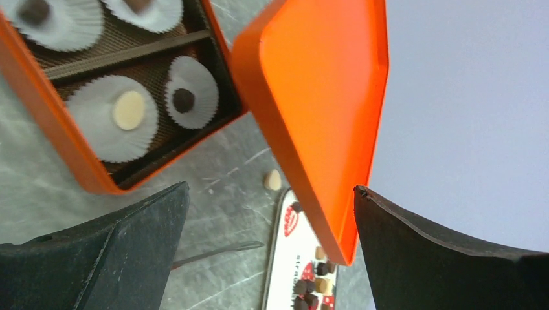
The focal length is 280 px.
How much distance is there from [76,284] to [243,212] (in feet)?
1.205

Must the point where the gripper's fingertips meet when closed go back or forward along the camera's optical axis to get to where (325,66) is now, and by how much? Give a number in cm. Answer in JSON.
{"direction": "forward", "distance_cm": 8.3}

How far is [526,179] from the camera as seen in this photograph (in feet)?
1.837

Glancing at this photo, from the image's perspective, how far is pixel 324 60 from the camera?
22.9 cm

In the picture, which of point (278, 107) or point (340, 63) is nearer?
point (278, 107)

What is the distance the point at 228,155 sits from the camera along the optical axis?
415 mm

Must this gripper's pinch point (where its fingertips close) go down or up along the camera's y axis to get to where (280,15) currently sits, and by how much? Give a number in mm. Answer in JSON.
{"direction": "up", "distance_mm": 83}

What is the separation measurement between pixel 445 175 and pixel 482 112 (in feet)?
0.516

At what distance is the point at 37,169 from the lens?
235mm

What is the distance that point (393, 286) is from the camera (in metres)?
0.095

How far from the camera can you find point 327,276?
2.062 ft

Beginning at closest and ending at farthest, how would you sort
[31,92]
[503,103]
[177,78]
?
[31,92] < [177,78] < [503,103]

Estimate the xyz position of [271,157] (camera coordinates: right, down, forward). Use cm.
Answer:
(-1.4, 0.7, 49.9)

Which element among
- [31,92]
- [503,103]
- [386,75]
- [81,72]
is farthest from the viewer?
[503,103]

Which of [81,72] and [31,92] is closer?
[31,92]

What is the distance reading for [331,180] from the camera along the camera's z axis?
0.238 metres

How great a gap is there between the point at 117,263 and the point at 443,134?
67.2 cm

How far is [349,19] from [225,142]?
23.0cm

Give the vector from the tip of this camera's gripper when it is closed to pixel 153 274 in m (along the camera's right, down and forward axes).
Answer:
(-0.044, 0.028, -0.041)

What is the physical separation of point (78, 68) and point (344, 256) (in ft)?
0.855

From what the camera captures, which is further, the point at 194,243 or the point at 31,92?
the point at 194,243

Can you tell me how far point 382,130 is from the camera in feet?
2.242

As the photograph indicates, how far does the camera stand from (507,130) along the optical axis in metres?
0.549

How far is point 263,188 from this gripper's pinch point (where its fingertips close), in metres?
0.328

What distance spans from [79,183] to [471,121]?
2.201ft

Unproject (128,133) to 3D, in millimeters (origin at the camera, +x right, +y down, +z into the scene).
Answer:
(-154, -21, 284)

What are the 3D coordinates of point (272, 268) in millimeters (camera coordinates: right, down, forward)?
(-11, 195, 475)
